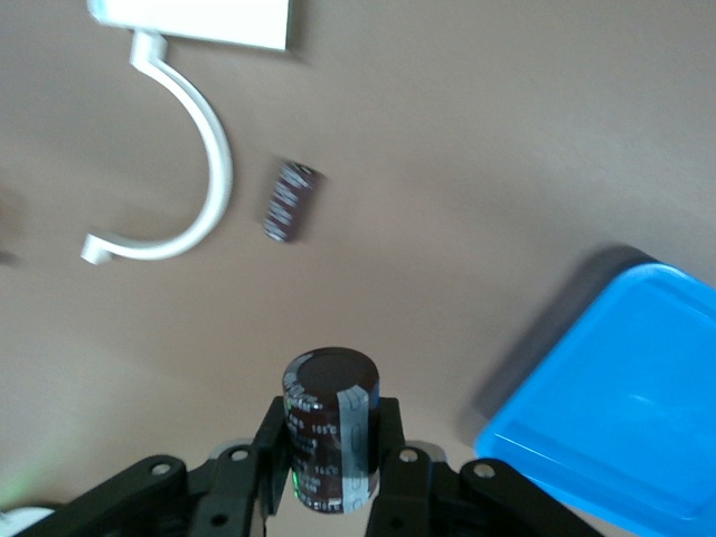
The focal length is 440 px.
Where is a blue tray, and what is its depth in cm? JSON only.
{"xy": [627, 425], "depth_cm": 45.4}
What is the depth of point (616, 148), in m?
0.344
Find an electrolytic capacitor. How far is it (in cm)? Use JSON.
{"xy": [330, 393], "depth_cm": 12.5}
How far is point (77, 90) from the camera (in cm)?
34.3
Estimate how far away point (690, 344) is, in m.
0.411
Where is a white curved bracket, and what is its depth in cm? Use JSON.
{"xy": [219, 173], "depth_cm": 34.3}
